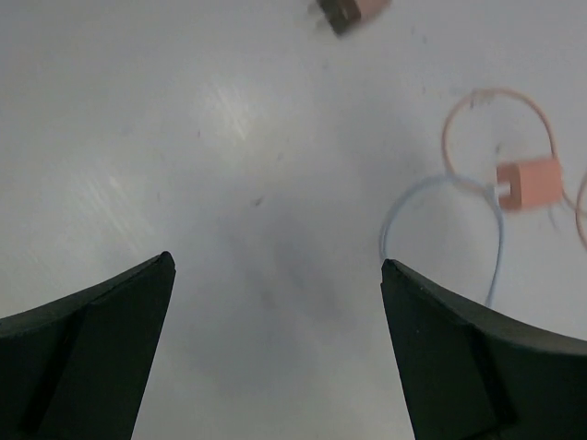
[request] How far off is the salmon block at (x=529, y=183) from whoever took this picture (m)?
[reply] 0.309
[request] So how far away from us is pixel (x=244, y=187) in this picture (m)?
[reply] 0.290
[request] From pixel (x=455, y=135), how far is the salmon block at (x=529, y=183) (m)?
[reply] 0.074
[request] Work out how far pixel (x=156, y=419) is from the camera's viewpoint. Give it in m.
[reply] 0.299
